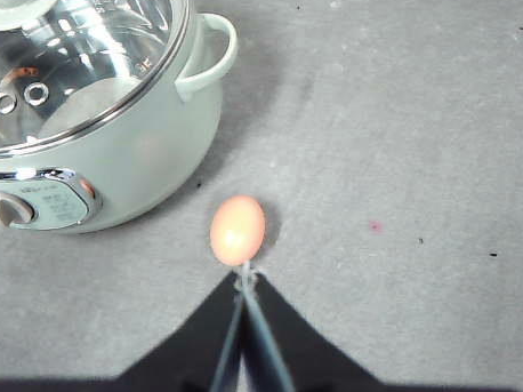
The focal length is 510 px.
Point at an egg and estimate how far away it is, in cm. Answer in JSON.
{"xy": [238, 230], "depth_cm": 39.5}
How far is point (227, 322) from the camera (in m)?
0.10
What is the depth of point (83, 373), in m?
0.39
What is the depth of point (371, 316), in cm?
38.2
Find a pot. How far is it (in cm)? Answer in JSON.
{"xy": [103, 157], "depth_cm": 35.9}
